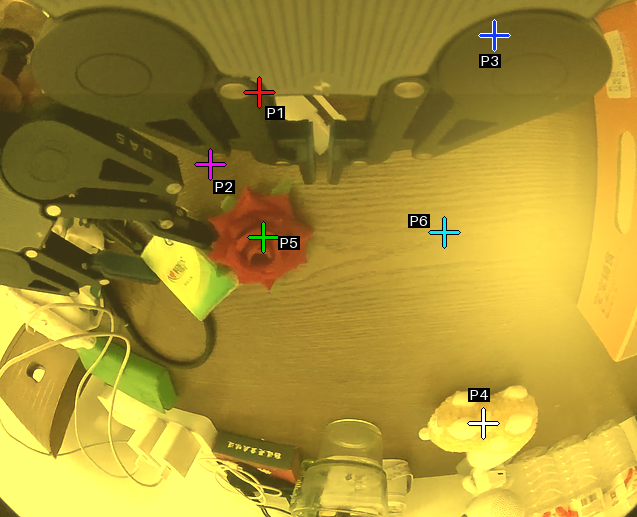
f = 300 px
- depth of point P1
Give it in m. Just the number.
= 0.060
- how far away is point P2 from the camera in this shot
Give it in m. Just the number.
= 0.191
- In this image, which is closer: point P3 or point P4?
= point P3
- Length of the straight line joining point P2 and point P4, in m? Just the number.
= 0.294
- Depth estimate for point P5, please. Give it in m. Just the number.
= 0.174
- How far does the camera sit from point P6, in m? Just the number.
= 0.181
